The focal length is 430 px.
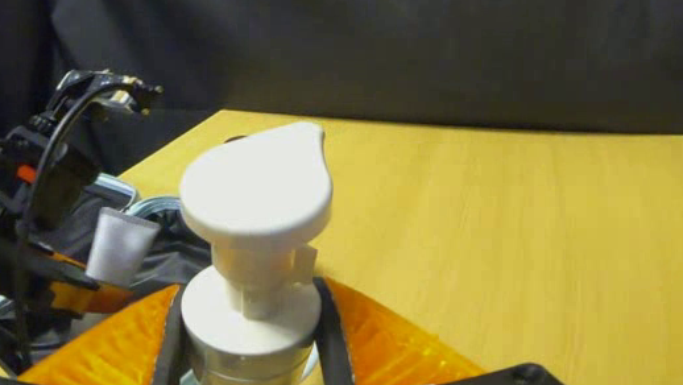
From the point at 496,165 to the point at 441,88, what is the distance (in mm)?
190

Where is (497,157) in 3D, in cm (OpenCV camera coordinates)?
(25.6, -5.2, 65.4)

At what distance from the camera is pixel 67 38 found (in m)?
0.813

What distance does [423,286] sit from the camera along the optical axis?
449 millimetres

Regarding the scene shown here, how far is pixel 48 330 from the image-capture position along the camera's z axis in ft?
1.223

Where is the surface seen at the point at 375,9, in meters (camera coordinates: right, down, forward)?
(0.068, -0.341, 0.646)

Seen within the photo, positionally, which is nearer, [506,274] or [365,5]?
[506,274]

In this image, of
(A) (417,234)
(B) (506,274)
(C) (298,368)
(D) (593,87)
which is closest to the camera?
(C) (298,368)

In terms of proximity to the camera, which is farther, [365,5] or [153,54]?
[153,54]

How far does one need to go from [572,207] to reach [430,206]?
20.5cm

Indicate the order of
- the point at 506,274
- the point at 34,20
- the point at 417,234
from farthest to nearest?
the point at 34,20 > the point at 417,234 > the point at 506,274

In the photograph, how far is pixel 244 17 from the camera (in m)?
0.712

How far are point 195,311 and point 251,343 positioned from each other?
20 millimetres

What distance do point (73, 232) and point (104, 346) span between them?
555mm

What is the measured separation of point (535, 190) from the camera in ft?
1.867

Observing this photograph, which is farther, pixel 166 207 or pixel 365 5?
pixel 365 5

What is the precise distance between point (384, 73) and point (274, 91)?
229 mm

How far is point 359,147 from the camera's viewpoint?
72.2cm

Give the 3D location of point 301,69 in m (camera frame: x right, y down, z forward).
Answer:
(-0.072, -0.261, 0.757)

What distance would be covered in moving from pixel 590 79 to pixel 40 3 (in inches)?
49.13

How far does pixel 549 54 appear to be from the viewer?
24.28 inches

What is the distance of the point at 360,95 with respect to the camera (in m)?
0.763

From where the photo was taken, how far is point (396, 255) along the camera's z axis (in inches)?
19.57
